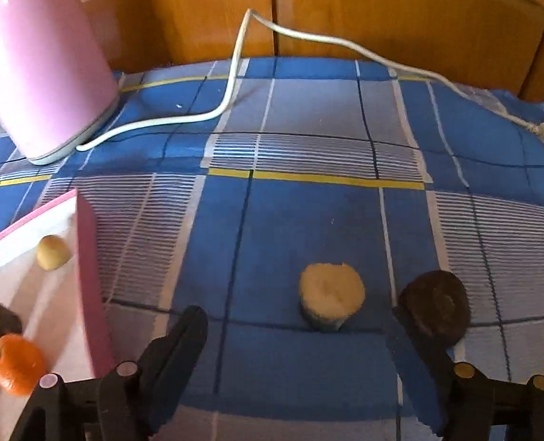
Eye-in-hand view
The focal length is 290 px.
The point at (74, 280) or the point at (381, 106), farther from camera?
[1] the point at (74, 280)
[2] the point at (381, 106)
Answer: 2
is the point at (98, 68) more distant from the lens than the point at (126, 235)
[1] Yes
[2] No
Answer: 1
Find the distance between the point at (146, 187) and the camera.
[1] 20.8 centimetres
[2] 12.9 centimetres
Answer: 1
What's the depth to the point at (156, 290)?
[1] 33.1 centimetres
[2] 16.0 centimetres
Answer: 2
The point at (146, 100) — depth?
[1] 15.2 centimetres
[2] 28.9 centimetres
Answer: 2
